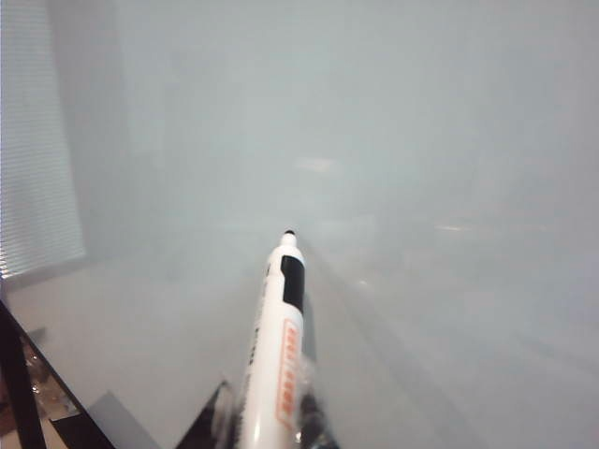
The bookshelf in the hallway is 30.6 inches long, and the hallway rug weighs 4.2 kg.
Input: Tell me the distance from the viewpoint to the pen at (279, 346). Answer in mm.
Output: Approximately 111 millimetres
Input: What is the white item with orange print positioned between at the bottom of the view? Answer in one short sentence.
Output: The white item is between the dark fingers of the gripper.
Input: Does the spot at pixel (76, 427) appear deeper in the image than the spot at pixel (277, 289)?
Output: Yes
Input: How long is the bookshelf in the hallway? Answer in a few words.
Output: 30.6 inches
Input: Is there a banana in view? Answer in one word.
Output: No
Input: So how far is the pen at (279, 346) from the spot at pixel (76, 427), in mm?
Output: Approximately 516 millimetres
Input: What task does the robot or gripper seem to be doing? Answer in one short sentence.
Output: It seems to be writing or drawing on a whiteboard with a marker.
